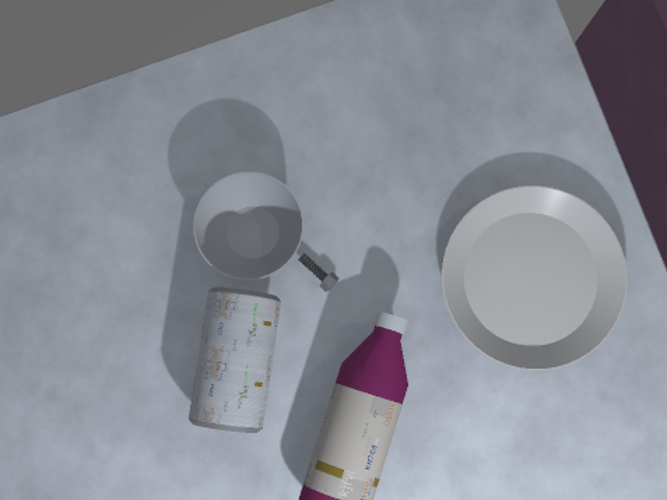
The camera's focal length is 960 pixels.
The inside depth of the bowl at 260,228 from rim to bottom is 4.2 cm.
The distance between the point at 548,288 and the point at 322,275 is 21.2 cm.
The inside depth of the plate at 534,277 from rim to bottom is 1.8 cm.
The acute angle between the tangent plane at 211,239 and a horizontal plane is 57 degrees.
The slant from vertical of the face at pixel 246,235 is 90 degrees.
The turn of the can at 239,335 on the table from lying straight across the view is 82 degrees.
